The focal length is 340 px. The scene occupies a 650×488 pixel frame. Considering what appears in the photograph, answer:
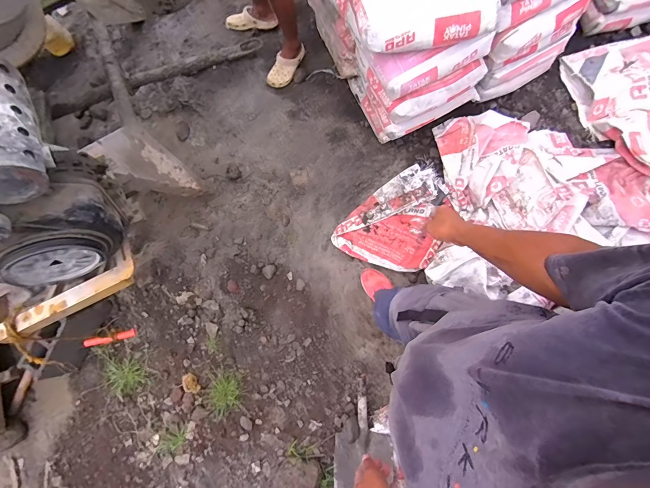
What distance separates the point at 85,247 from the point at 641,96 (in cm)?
180.5

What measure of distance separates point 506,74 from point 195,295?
1.452 m

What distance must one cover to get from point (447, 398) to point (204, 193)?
4.335ft

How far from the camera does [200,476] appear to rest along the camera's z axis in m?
1.230

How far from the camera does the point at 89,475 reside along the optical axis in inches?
50.52

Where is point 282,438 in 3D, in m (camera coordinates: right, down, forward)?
(-0.153, 0.707, 1.243)

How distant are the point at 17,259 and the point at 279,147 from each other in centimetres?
97.2

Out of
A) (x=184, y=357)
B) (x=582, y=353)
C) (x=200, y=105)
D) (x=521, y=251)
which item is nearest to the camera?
(x=582, y=353)

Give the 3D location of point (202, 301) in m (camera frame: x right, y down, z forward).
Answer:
(-0.487, 0.231, 1.385)

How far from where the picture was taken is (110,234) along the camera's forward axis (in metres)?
0.814

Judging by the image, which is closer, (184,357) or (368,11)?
(368,11)

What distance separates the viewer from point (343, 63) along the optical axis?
1389 mm

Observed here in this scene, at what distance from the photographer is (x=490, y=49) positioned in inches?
41.79

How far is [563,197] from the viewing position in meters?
1.173

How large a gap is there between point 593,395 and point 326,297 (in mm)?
1181

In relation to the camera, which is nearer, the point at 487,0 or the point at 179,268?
the point at 487,0

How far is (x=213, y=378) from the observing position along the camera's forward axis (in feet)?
4.335

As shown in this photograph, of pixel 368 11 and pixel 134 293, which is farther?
pixel 134 293

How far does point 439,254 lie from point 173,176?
1.025 meters

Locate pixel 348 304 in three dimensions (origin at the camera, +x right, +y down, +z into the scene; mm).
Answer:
(94, 239, 1332)

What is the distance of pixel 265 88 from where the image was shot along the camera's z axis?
1.514 meters

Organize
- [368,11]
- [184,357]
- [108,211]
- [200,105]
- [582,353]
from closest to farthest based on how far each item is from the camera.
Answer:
[582,353], [108,211], [368,11], [184,357], [200,105]

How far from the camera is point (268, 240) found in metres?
1.408
